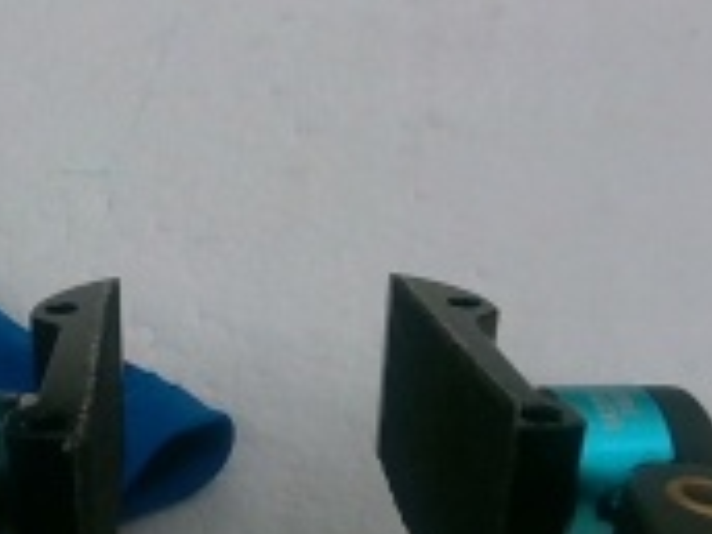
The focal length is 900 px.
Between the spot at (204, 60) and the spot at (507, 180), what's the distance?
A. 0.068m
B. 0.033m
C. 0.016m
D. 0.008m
A
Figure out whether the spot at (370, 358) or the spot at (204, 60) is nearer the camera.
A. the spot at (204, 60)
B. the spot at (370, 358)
B
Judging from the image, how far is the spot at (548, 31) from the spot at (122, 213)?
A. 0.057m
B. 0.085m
B
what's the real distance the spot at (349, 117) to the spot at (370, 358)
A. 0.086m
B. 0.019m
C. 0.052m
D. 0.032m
C
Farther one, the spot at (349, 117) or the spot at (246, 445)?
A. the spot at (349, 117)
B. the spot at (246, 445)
A
